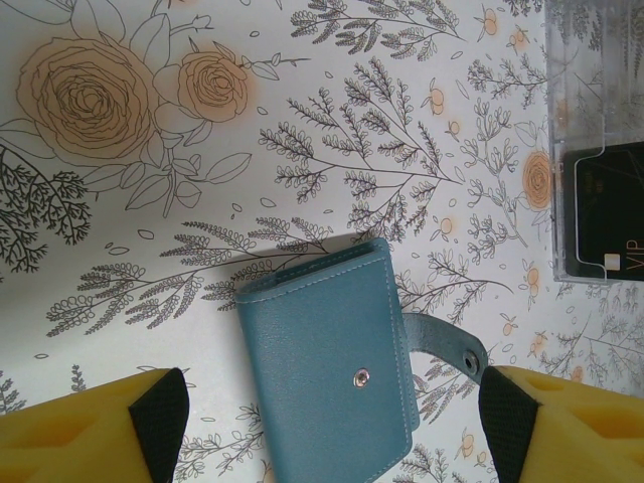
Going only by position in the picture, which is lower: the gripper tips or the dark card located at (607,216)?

the gripper tips

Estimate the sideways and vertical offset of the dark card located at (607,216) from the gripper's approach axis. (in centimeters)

right by 18.5 and down by 2.6

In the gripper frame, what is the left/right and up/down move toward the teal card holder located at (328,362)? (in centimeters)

left by 0.1 and down by 4.3

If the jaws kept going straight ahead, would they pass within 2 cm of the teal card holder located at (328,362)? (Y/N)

N

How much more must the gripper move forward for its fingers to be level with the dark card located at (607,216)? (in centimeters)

17.1

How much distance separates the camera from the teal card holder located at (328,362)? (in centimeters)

16.1

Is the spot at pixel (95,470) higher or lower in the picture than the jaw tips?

lower

